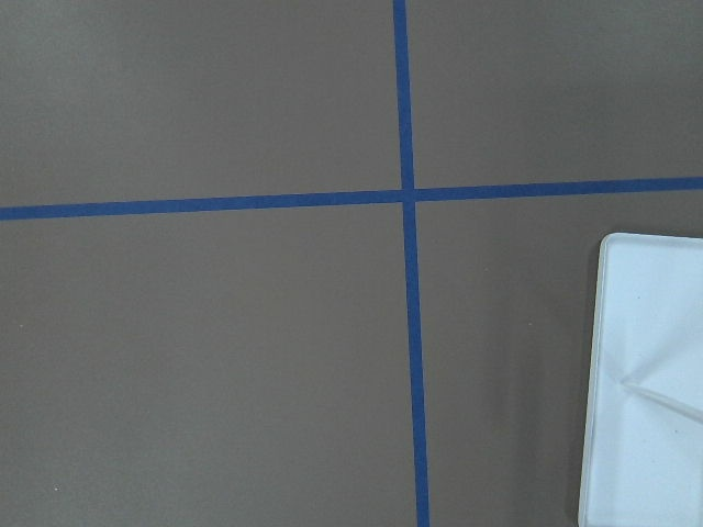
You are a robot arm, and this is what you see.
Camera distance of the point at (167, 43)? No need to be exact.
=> 40 cm
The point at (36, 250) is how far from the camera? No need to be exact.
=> 40 cm
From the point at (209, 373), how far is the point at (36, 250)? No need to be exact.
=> 17 cm
